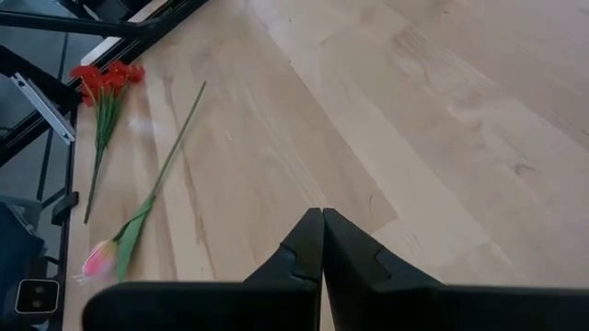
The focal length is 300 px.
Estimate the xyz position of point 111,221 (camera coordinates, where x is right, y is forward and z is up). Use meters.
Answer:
(-0.261, 0.418, -0.076)

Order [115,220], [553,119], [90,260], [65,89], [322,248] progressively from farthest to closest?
[65,89]
[115,220]
[90,260]
[553,119]
[322,248]

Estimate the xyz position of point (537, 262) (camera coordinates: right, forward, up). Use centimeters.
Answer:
(16.8, 20.4, -6.6)

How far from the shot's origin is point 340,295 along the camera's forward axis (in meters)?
0.078

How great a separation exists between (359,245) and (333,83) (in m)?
0.306

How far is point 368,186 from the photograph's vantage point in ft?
0.921

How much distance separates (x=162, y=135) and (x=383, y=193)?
346 millimetres

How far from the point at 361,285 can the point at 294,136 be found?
289mm

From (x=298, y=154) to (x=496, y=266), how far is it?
20.4 cm

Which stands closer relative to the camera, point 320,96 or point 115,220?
point 320,96

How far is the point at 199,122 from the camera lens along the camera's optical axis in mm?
430

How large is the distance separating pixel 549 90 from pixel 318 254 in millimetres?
288

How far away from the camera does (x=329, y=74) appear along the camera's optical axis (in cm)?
36.2

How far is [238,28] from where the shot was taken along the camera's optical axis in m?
0.493

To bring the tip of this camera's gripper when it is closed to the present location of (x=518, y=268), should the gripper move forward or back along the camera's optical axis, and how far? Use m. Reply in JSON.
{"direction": "forward", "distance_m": 0.098}

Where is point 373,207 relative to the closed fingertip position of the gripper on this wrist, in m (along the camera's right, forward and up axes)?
(0.060, 0.161, -0.018)

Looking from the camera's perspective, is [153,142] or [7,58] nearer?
[153,142]

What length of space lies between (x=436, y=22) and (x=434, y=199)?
20.7 centimetres

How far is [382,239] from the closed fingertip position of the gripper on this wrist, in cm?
16.4

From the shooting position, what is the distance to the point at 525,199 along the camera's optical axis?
22.3cm

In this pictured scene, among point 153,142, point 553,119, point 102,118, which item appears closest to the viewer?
point 553,119

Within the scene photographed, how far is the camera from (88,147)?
0.537 meters

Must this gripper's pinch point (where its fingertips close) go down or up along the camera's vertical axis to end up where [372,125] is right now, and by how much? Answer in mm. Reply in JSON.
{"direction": "up", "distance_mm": 62}

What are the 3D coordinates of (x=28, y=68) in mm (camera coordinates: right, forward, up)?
(-505, 556, 187)

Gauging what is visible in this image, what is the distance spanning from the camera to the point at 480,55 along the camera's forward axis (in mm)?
288

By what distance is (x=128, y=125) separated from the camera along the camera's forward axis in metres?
0.510
